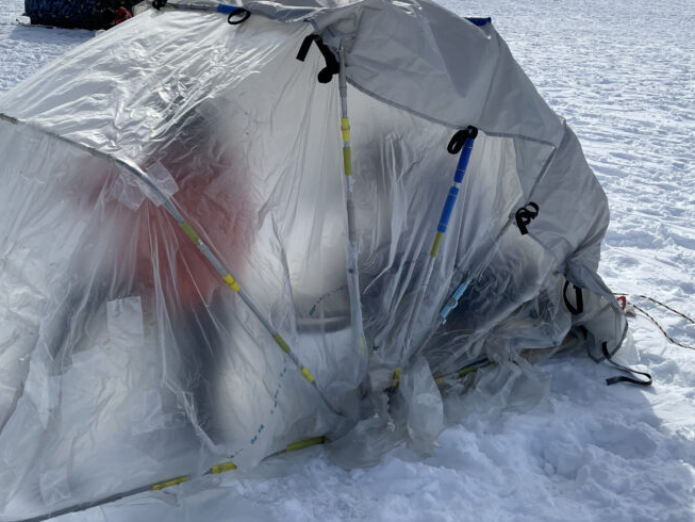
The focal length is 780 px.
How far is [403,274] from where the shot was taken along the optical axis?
3.45 metres

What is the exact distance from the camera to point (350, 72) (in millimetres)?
3054

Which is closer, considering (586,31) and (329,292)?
(329,292)

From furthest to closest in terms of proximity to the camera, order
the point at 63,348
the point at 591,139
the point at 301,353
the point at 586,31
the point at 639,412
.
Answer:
the point at 586,31, the point at 591,139, the point at 639,412, the point at 301,353, the point at 63,348

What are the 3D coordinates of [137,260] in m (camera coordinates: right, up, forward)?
(-0.73, 0.00, 2.68)

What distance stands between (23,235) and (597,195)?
8.71 ft

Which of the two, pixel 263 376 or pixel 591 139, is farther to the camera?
pixel 591 139

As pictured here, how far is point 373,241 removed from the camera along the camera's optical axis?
3.34 m

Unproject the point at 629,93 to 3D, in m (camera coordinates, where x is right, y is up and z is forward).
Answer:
(3.93, 2.36, 11.20)

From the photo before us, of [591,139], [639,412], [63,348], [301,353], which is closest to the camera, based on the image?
[63,348]

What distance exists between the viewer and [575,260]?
392cm

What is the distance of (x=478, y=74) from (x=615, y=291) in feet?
7.08

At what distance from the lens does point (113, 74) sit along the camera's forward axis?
10.4 ft

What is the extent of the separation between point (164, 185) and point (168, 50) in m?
0.88

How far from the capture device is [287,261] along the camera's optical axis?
308 centimetres

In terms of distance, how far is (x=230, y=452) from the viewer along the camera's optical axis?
287cm

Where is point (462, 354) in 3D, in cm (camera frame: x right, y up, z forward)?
(53, -43, 373)

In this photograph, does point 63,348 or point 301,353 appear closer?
point 63,348

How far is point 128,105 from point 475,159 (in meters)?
1.56

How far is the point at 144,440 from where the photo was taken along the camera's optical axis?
2706mm

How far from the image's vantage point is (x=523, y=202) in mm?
3627

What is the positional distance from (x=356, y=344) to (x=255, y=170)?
853 mm

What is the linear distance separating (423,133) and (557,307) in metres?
1.29
